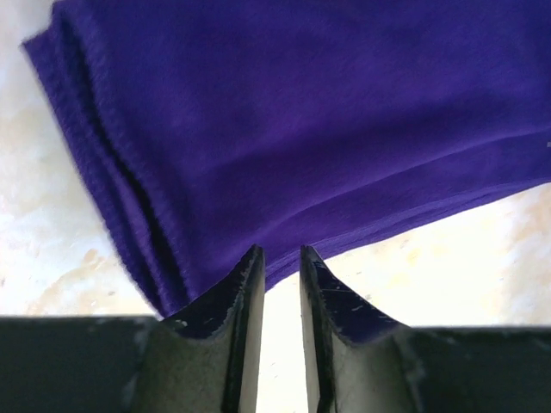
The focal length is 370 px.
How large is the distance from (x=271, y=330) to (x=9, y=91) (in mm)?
179

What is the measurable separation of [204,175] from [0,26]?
0.090 meters

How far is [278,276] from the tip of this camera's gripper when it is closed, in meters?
0.055

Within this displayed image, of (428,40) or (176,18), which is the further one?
(428,40)

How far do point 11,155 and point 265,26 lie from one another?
0.374 feet

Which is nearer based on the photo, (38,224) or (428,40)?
(38,224)

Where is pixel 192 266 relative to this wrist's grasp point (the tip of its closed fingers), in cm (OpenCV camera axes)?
(-4.1, 0.8, 2.4)

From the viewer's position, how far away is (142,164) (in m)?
0.152

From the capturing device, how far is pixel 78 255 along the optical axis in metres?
0.171

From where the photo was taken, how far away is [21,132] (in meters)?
0.146

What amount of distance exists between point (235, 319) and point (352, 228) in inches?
5.48

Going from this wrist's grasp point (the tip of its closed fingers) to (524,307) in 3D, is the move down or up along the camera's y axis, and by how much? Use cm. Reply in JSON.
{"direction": "down", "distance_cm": 7.1}

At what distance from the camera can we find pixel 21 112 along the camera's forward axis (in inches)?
5.65

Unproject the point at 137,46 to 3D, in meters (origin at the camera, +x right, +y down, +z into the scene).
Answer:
(-0.051, -0.059, 0.137)

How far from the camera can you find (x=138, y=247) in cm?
16.5

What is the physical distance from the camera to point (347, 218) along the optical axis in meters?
0.204

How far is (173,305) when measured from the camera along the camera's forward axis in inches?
6.81

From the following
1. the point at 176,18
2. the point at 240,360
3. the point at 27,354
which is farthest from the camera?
the point at 176,18

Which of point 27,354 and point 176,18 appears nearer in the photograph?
point 27,354

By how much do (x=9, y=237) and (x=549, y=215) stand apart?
1.158 ft

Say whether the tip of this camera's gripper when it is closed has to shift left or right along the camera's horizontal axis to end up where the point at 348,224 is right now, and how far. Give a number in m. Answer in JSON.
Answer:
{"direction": "right", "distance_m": 0.038}

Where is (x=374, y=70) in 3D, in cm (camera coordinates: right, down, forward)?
(4.7, -6.5, 17.7)

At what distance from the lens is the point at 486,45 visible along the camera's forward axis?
0.197 metres

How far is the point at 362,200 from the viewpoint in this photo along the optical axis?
205 mm

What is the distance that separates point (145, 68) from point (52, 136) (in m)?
0.048

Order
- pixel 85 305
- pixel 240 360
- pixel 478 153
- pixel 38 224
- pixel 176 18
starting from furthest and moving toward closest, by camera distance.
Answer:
pixel 478 153, pixel 85 305, pixel 38 224, pixel 176 18, pixel 240 360

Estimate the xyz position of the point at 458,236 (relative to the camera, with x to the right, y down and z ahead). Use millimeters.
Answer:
(128, 21, 257)
